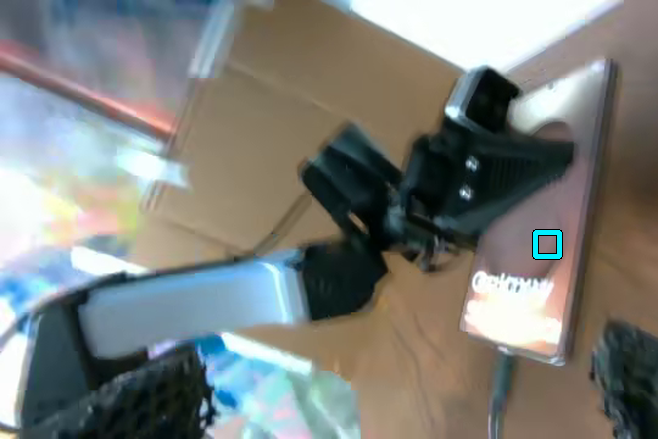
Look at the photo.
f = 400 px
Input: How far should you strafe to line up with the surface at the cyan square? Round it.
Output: 0.08 meters right
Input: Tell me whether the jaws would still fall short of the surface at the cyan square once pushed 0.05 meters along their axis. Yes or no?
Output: yes
